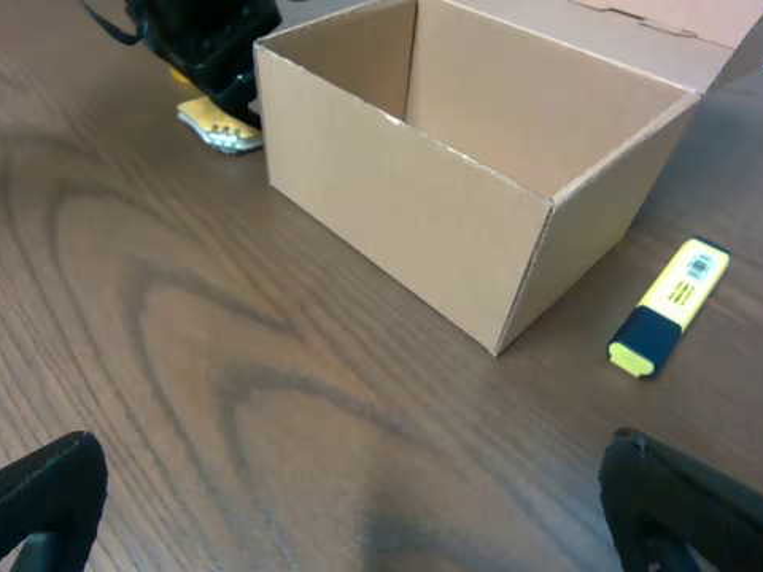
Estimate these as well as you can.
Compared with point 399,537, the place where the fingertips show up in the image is higher.
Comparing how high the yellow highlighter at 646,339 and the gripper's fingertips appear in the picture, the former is higher.
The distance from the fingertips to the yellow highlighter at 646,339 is 218 mm.
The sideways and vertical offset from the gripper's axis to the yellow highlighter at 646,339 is 148 mm to the right and 60 mm down.
